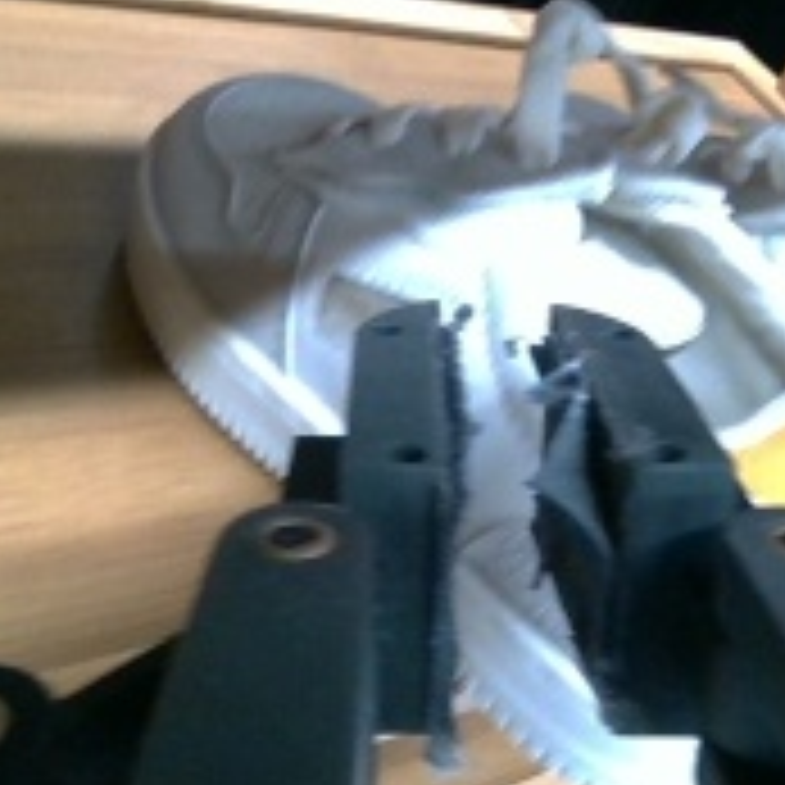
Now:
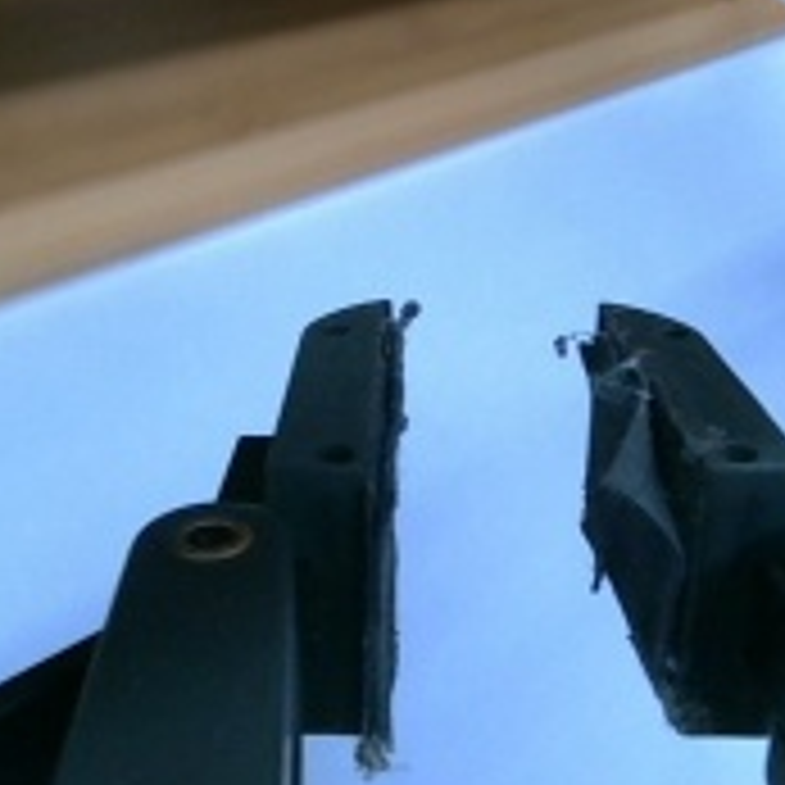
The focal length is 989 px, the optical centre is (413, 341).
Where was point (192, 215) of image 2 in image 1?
out of view
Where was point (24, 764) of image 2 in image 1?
on the gripper
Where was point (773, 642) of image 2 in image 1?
on the gripper
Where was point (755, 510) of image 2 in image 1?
on the gripper
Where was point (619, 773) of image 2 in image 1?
out of view
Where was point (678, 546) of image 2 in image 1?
on the gripper
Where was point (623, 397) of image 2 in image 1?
on the gripper
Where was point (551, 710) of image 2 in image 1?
out of view
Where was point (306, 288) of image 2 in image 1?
out of view
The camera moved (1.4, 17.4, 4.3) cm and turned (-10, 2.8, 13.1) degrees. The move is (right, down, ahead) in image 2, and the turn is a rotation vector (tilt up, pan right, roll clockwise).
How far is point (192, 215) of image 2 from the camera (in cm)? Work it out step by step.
Same point in image 1: out of view, so can't triangulate
Estimated depth ≈ 25.0 cm
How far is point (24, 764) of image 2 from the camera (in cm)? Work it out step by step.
Same point in image 1: it moves with the camera, so can't triangulate
Estimated depth ≈ 6.4 cm
